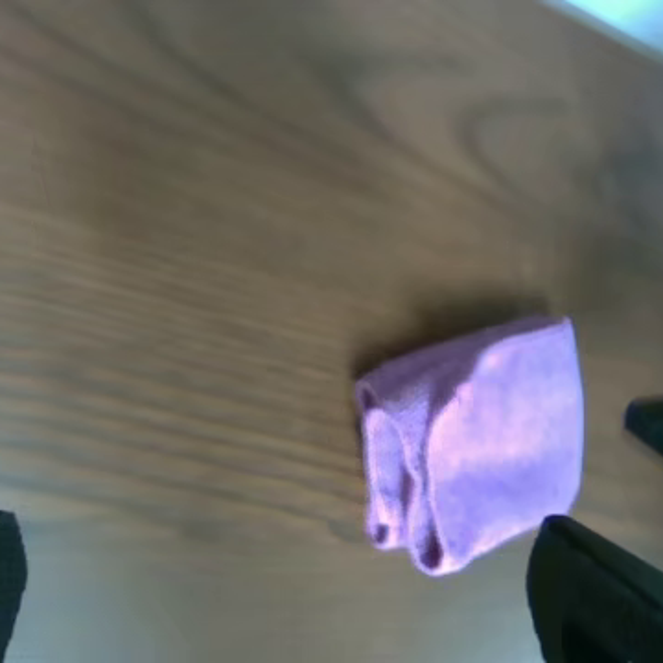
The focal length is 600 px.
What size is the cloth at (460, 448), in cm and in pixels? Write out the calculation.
Physical span ≈ 12.4 cm
Edge pixels: (363, 456), (581, 439)
Apparent span = √((581 - 363)² + (456 - 439)²) = 219 px
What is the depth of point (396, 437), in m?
0.303
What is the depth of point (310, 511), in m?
0.314
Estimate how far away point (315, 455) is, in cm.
31.5
